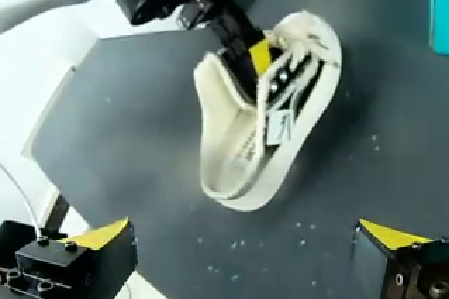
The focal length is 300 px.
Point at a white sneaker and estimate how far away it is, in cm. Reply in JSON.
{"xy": [247, 181], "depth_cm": 27.9}
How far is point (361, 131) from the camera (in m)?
0.311
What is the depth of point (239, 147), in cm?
32.8
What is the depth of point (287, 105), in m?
0.286
